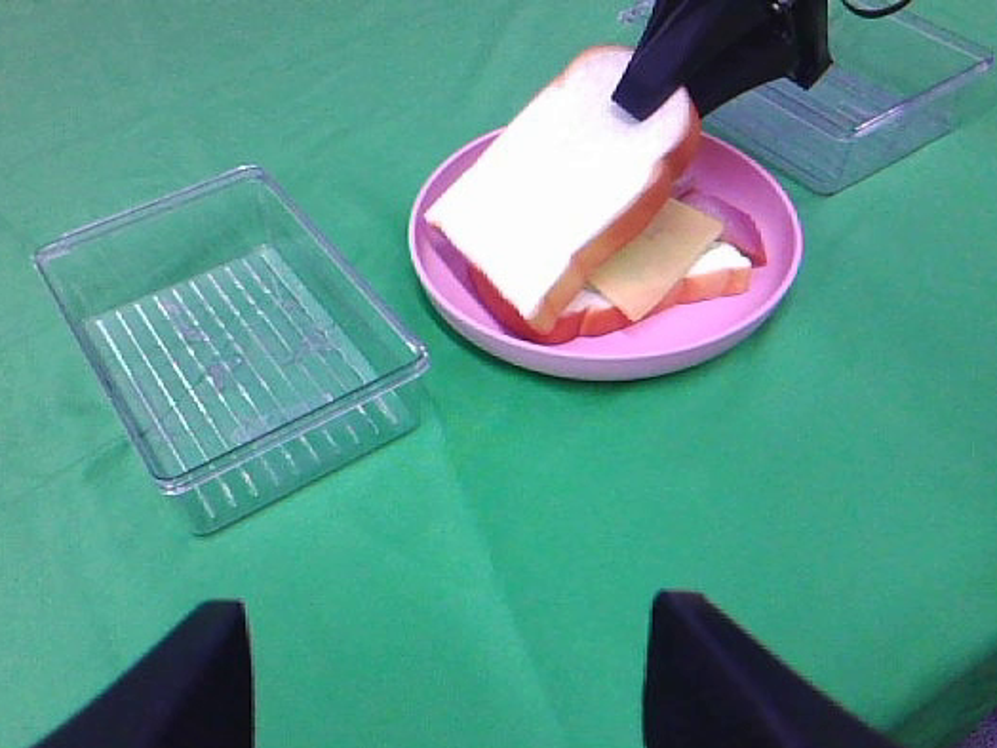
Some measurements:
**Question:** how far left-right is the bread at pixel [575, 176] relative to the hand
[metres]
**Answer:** right: 0.072 metres

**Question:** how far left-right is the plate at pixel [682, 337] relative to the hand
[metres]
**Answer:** right: 0.131 metres

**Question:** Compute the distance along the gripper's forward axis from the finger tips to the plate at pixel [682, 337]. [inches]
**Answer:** ~14.6 inches

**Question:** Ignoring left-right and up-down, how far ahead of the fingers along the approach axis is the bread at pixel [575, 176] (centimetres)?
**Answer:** ~38.3 centimetres

